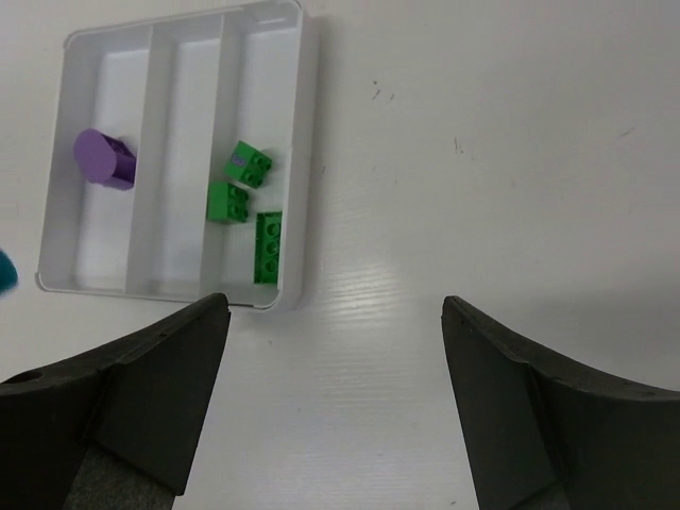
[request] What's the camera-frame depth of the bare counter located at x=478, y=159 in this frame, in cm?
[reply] From the viewpoint of this photo, the bare counter located at x=478, y=159 is 33.4 centimeters away.
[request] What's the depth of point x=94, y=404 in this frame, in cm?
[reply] From the viewpoint of this photo, point x=94, y=404 is 7.3 centimeters away.
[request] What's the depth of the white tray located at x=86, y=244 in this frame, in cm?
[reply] From the viewpoint of this photo, the white tray located at x=86, y=244 is 43.7 centimeters away.
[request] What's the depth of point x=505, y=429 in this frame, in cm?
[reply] From the viewpoint of this photo, point x=505, y=429 is 8.8 centimeters away.
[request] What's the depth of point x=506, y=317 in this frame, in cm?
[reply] From the viewpoint of this photo, point x=506, y=317 is 31.7 centimeters away.
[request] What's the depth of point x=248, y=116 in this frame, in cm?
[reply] From the viewpoint of this photo, point x=248, y=116 is 39.5 centimeters away.
